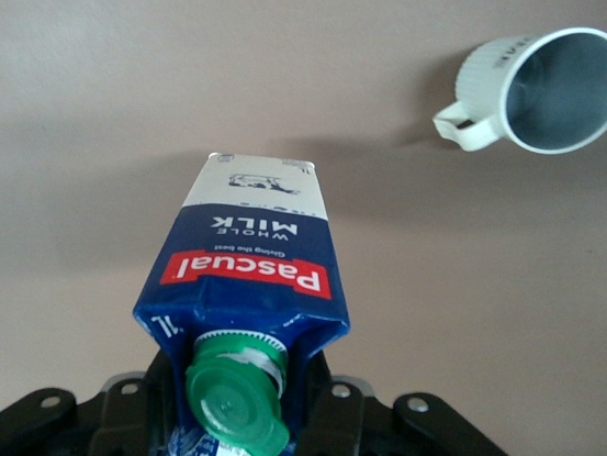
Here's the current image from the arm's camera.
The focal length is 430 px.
Input: Does the green cap at (236, 408) measure under 10mm across? Write 1 for yes and 0 for no.
Output: 0
Input: Where the green cap at (236, 408) currently is, that's where the milk at (250, 259) should go; what's the move in the camera's left/right, up/down and forward/back directions? In millimeters, please. No need to be exact.
Output: left by 3, down by 39 and back by 33
